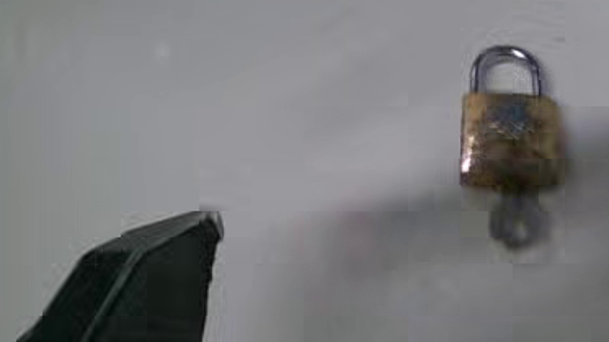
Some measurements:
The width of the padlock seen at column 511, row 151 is 0.9 in.
